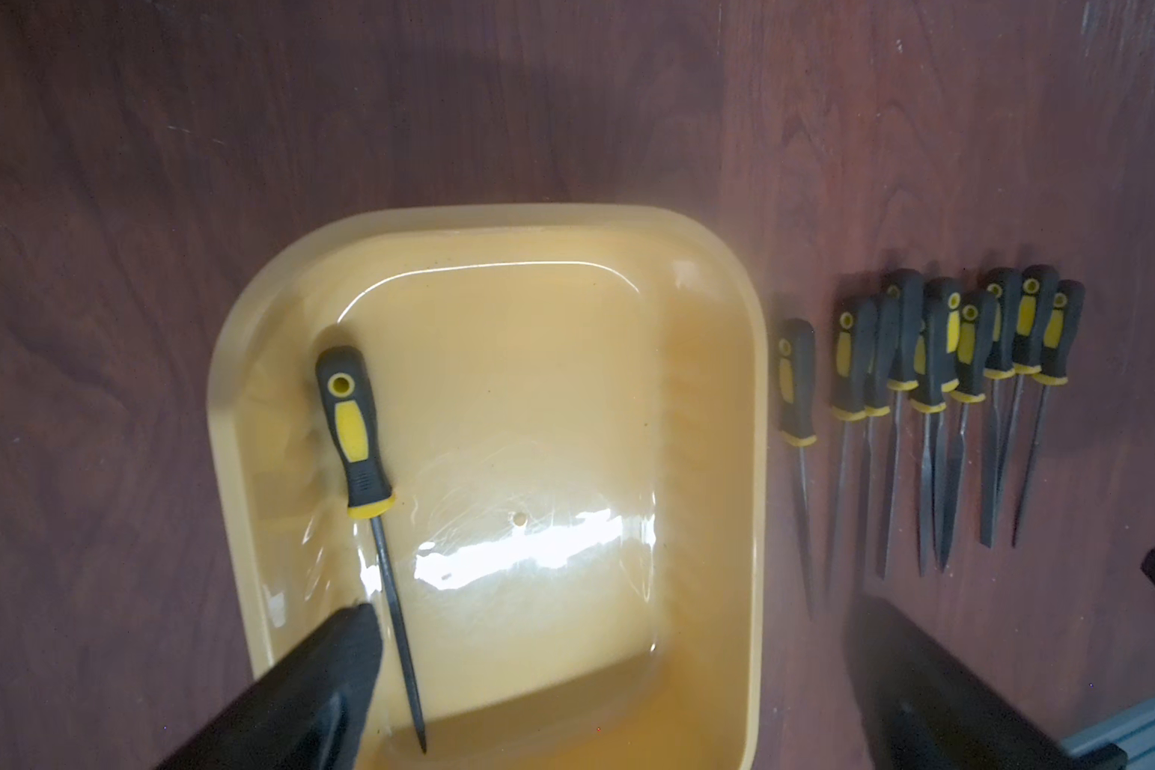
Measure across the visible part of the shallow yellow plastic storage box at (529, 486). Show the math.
True size: about 16.6 cm
Opposite edges: (218, 483), (763, 489)
Size in pixels = sqrt((763 - 218)^2 + (489 - 483)^2) = 545 px
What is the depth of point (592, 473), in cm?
23.4
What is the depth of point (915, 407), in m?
0.29
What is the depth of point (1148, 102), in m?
0.32
